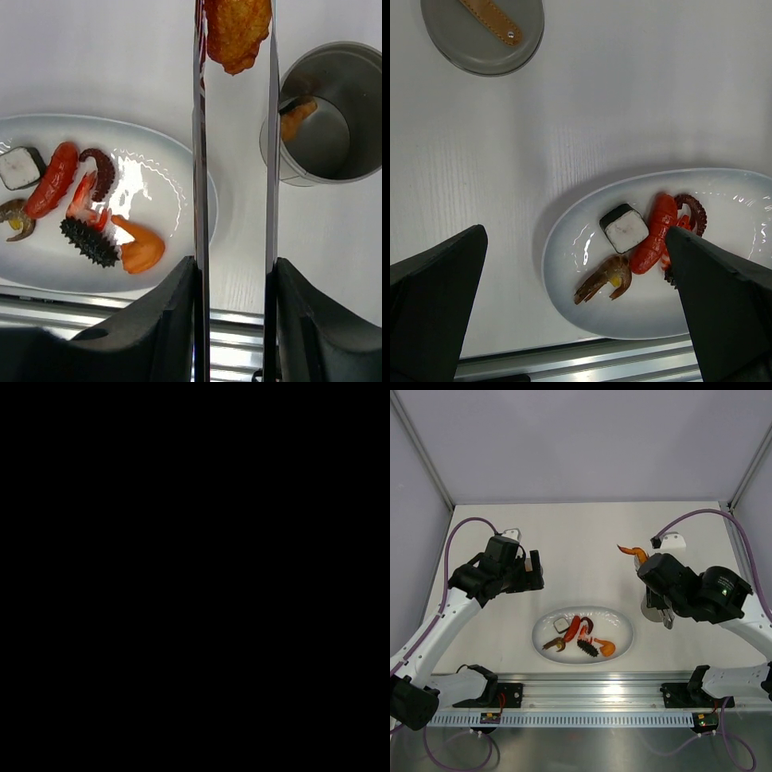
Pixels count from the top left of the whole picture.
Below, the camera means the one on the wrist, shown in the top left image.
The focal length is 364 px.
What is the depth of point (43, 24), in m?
0.411
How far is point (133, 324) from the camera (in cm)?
8.2
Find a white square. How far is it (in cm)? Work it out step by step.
Pixel: (19, 167)
Opposite edges: (1, 178), (41, 157)
Size in pixels = √((41 - 1)² + (178 - 157)²) = 45 px
True size ≈ 4.7 cm
Depth = focal length × true size / size in pixels = 364 × 4.7 / 45 = 38.0 cm
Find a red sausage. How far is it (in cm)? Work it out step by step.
Pixel: (54, 179)
Opposite edges: (35, 218), (75, 145)
Size in pixels = √((75 - 35)² + (218 - 145)²) = 83 px
True size ≈ 9.4 cm
Depth = focal length × true size / size in pixels = 364 × 9.4 / 83 = 41.2 cm
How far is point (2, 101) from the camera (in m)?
0.417
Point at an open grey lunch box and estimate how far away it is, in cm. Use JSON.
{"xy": [339, 115], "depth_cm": 42.0}
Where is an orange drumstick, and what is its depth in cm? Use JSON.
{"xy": [140, 247], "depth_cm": 40.3}
